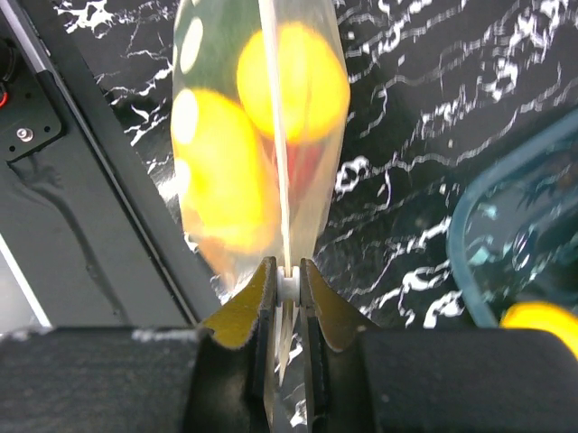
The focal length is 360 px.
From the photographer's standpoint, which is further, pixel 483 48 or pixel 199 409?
pixel 483 48

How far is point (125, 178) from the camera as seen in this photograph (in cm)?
36.8

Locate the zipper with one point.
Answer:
(277, 135)

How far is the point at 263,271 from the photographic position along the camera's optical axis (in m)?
0.127

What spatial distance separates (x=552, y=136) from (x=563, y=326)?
16.6 centimetres

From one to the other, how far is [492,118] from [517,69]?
60 millimetres

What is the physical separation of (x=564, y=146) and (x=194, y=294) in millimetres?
420

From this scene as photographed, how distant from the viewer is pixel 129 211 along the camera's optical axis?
0.366 m

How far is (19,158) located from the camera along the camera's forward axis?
0.359 metres

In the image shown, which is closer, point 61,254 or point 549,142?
point 549,142

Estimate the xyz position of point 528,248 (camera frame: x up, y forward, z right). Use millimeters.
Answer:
(-30, 367, 248)

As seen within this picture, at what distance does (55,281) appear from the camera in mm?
357

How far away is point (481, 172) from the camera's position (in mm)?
370

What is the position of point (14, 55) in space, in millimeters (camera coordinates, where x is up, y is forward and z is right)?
(169, 359, -284)

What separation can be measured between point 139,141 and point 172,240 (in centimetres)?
10.9

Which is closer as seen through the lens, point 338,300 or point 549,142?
point 338,300

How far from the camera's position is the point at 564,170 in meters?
0.371

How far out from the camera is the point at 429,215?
367 mm
